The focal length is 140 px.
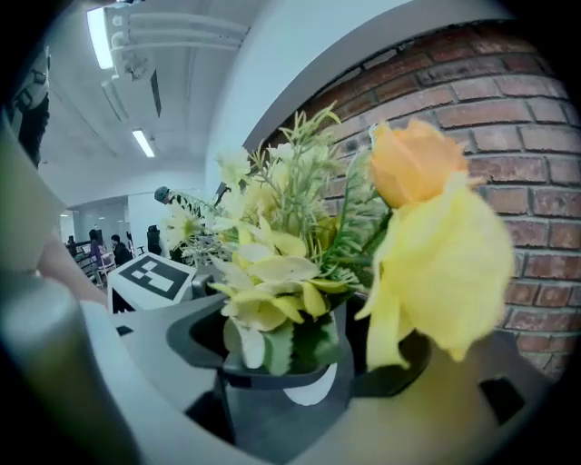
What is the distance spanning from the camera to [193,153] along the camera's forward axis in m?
3.207

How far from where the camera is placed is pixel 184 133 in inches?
90.60

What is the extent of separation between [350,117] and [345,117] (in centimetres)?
2.0

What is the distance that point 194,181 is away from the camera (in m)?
3.441

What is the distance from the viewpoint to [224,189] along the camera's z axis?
1611 mm

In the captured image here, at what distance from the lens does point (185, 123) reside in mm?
2034

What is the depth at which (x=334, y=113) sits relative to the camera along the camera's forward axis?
355 millimetres

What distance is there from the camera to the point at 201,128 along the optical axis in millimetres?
2336

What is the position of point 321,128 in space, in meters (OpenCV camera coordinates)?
(0.107, -0.352, 0.408)

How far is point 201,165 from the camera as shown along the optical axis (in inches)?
139.10

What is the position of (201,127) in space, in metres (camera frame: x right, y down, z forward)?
(-1.992, -2.259, 2.295)

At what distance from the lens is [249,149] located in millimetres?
719

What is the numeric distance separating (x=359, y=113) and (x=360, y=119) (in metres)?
0.020

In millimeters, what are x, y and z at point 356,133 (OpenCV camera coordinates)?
(185, -273, 320)
